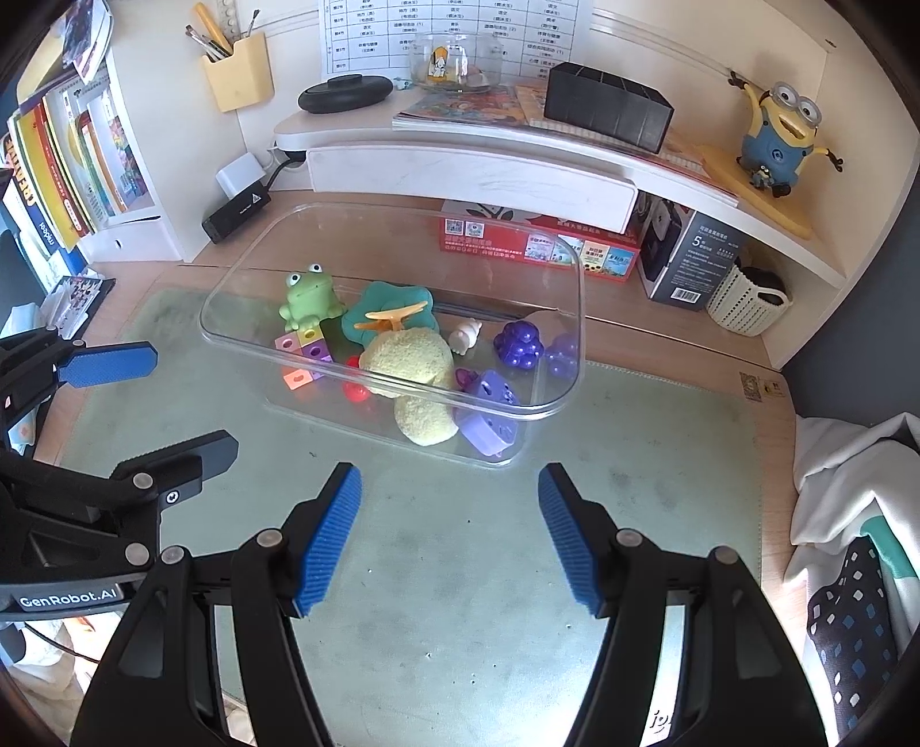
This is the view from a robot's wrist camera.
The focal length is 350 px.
Suppose the image is cut in two down the middle and only the right piece is saved. Is the part of the red box at [608, 255] in the saved piece?
Answer: yes
The white basket at [736, 307] sits toward which compass direction, west or east, if this photo was taken with the camera level and looking south?
Answer: west
